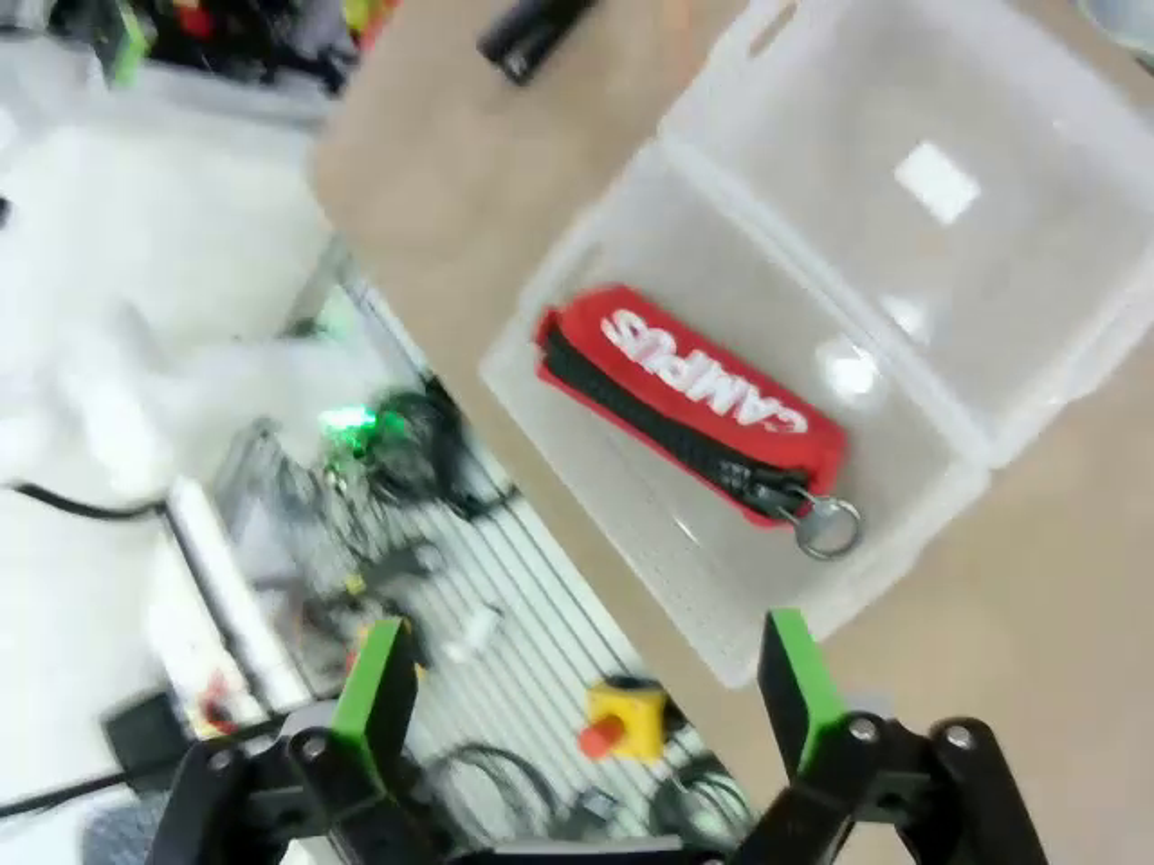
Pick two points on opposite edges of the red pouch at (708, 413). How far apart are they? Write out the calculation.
Physical size ≈ 21.2 cm
Endpoints: (552, 308), (826, 493)
Size in pixels = √((826 - 552)² + (493 - 308)²) = 331 px
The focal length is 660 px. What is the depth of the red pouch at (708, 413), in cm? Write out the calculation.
Depth = focal length · physical size / size in pixels = 660 · 21.2 / 331 = 42.3 cm
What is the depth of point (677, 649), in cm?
49.8
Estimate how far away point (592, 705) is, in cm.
64.5
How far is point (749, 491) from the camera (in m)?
0.361
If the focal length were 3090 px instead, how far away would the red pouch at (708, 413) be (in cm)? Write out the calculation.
Depth = focal length · physical size / size in pixels = 3090 · 21.2 / 331 = 197.9 cm
